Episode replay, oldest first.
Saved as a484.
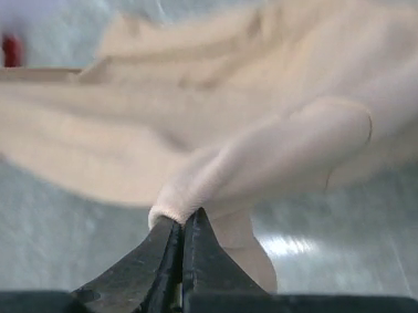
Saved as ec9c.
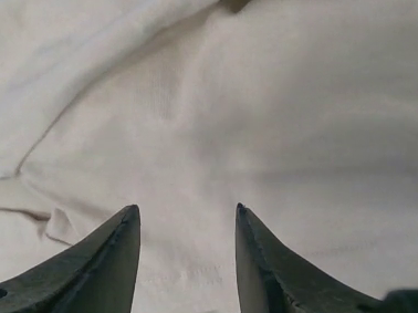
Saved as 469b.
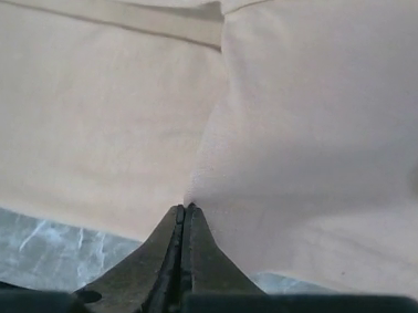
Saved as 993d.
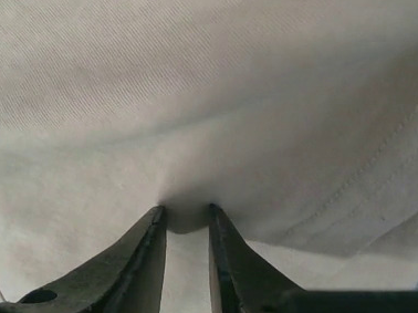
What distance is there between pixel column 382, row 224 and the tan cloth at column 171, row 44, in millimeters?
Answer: 87 mm
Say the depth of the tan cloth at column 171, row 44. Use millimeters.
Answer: 121 mm
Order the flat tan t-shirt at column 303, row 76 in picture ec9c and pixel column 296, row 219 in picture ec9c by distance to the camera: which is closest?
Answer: the flat tan t-shirt at column 303, row 76 in picture ec9c
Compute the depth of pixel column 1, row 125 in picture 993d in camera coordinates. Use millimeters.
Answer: 137 mm
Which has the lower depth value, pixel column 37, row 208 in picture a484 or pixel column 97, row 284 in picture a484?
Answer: pixel column 97, row 284 in picture a484
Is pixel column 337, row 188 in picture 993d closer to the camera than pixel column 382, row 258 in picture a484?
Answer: yep
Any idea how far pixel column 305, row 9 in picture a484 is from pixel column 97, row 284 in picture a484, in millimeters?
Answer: 440 mm
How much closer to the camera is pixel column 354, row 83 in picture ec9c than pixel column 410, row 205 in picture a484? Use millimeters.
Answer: 239 mm
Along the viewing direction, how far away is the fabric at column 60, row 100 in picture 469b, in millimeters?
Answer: 234 mm
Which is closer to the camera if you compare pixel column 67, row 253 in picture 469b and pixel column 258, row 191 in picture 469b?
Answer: pixel column 258, row 191 in picture 469b
